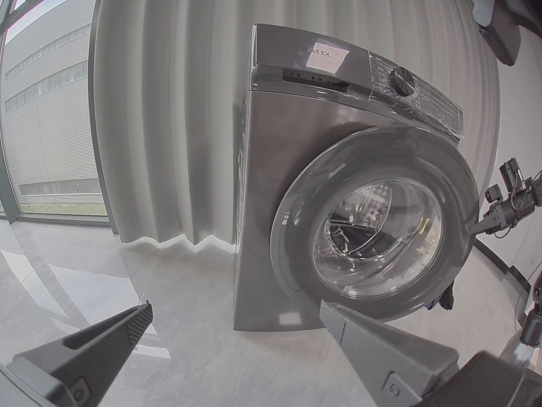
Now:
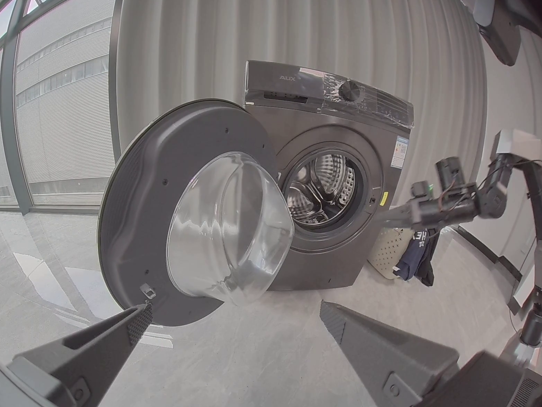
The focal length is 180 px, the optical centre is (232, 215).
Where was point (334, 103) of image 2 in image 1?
[385, 96]
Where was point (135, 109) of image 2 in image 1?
[115, 107]
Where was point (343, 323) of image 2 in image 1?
on the gripper
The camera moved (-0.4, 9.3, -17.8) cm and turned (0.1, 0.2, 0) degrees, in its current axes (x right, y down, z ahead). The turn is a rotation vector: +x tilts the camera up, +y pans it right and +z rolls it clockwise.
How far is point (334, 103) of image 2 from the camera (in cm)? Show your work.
In image 1: (385, 96)
Lens distortion: too large to triangulate
Depth ≈ 41.1 cm
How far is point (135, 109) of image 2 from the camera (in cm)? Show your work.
In image 1: (115, 107)
Lens distortion: too large to triangulate
Depth ≈ 86.4 cm
